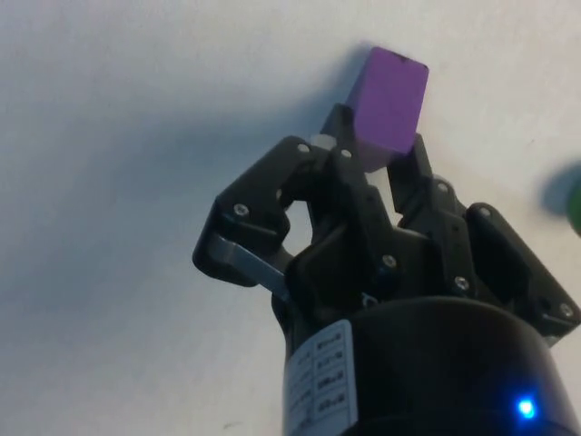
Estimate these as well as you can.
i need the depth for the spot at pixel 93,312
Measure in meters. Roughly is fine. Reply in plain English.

0.34 m.

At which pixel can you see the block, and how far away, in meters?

389,102, 0.24 m

